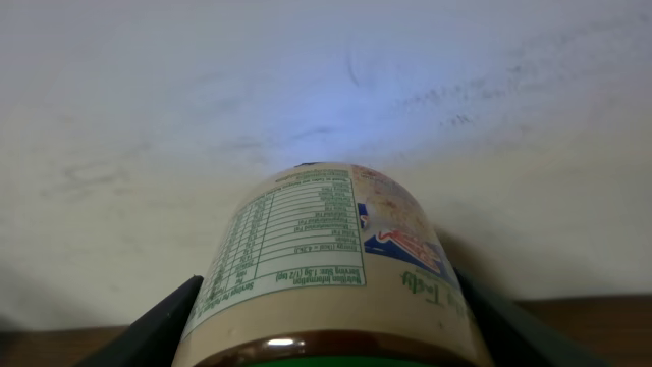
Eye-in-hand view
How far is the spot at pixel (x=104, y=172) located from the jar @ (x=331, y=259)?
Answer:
8.0 inches
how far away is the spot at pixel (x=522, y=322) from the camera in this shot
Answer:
About 2.5 inches.
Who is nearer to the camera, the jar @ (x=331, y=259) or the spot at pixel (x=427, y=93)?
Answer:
The closer one is the jar @ (x=331, y=259).
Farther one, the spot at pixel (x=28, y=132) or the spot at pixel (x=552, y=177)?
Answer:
I'd go with the spot at pixel (x=28, y=132).
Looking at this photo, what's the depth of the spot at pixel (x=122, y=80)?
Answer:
Somewhere near 6.8 inches.
